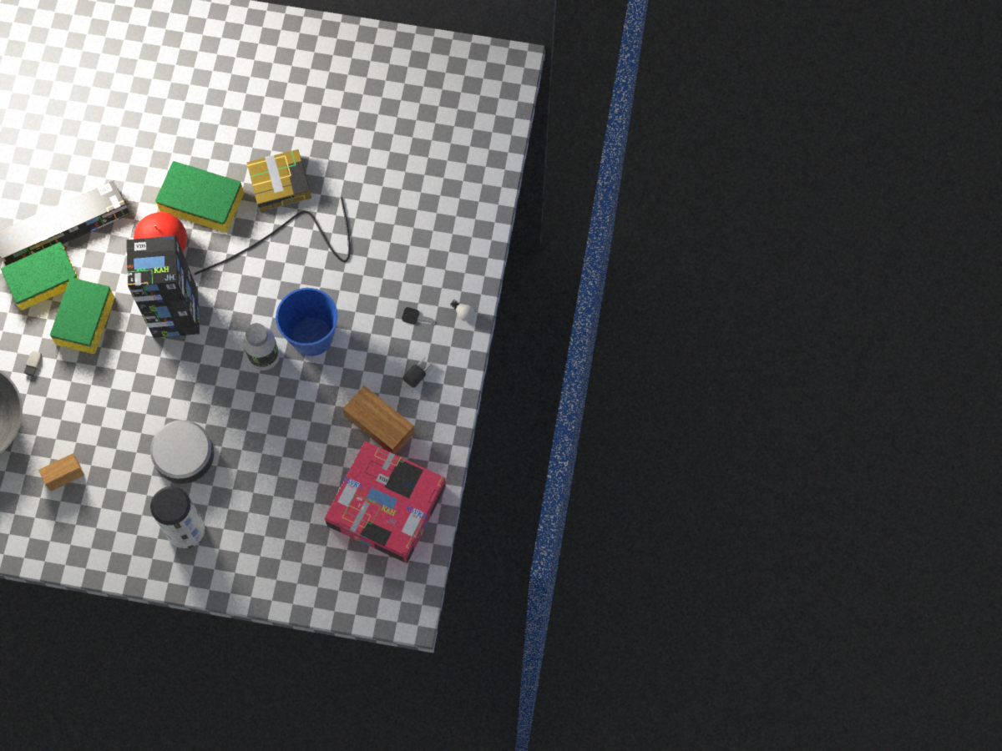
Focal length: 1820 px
depth check: the spot at pixel [179, 615] vs the bulb at [463, 310], which is farther
Reply in plain English.
=> It would be the spot at pixel [179, 615].
Range to the sponge at [199, 196]? Round it. Reply in plain English.
=> Depth: 2.6 m.
Tell me: the spot at pixel [349, 248] or the spot at pixel [174, 706], which is nearer the camera? Reply in plain English.
=> The spot at pixel [349, 248] is the nearer one.
What's the camera depth reading for the spot at pixel [675, 32]? Round it. Reply in plain English.
=> The depth is 3.7 m.
How far does the spot at pixel [1, 435] lie from the point of view of this shot? Round it. Reply in plain English.
=> About 2.6 m from the camera.
Determine whether the spot at pixel [470, 497] is located at a distance greater than 7 m from the camera.
=> No
what depth is the spot at pixel [797, 84] at
Round it. Reply in plain English.
=> It's about 3.6 m away.
